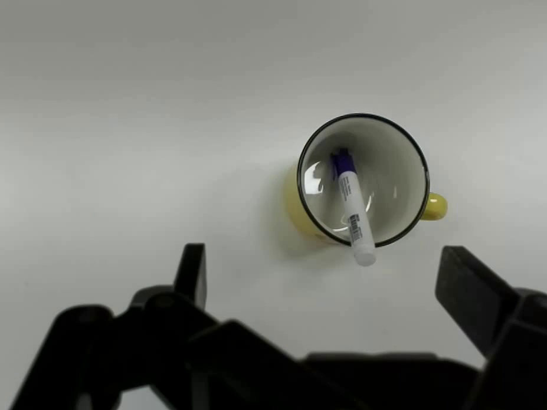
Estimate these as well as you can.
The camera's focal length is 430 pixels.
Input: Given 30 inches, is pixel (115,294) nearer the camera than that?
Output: Yes.
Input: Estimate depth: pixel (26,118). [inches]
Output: 14.3
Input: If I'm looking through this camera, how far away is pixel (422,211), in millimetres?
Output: 314
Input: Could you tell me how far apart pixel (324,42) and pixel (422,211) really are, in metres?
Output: 0.194
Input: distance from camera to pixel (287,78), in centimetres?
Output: 40.3
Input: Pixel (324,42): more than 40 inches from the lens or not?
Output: No.
